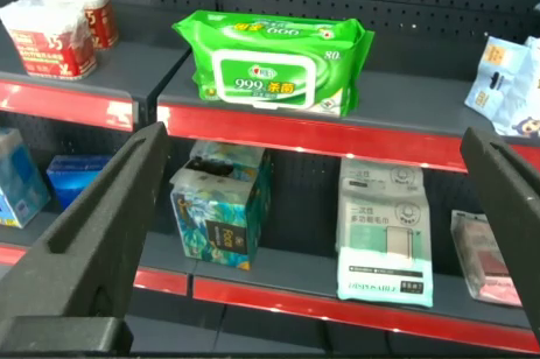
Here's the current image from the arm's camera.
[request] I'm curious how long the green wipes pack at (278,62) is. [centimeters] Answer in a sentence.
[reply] The maximum extent of the green wipes pack at (278,62) is roughly 18.6cm.
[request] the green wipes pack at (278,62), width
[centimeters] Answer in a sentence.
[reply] For the green wipes pack at (278,62), the width is 10.3cm.
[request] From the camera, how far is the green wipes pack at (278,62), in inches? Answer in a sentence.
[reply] In camera coordinates, the green wipes pack at (278,62) has a depth of 16.1in.
